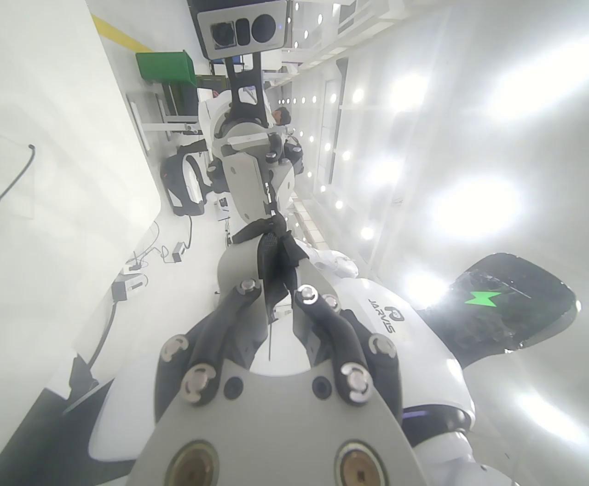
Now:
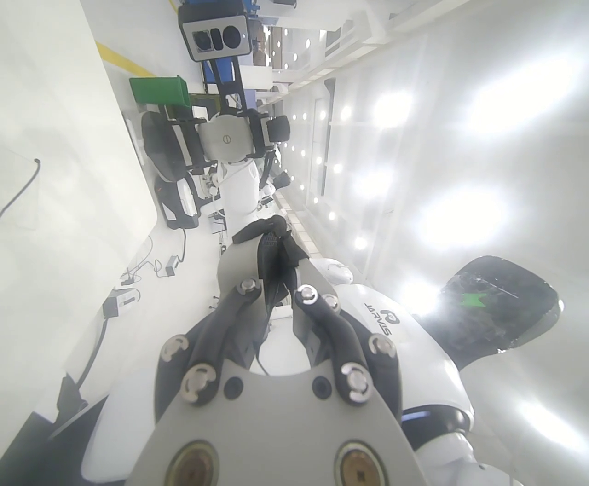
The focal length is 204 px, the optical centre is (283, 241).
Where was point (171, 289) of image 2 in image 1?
[178, 275]
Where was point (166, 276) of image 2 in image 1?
[173, 262]
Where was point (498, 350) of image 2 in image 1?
[505, 351]
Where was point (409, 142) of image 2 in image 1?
[423, 129]
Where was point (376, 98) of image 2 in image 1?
[390, 80]
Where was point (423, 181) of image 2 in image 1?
[435, 170]
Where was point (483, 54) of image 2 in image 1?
[511, 30]
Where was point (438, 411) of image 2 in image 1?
[438, 410]
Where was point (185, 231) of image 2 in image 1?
[191, 217]
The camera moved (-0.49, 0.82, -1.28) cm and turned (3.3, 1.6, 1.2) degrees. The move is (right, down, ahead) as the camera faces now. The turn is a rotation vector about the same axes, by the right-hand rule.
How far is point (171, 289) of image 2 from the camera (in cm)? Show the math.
Same point in image 1: (178, 275)
Lens distortion: small
Corrected for the turn = (178, 275) rotated by (-3.3, -1.6, -1.2) degrees = (170, 290)
Parallax in x = 170 − 171 = -1 px, too small to triangulate
Depth ≈ 243.1 cm
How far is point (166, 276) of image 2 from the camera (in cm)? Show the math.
Same point in image 1: (173, 262)
Lens distortion: small
Corrected for the turn = (173, 262) rotated by (-3.3, -1.6, -1.2) degrees = (165, 277)
Parallax in x = 165 − 166 = -1 px, too small to triangulate
Depth ≈ 233.1 cm
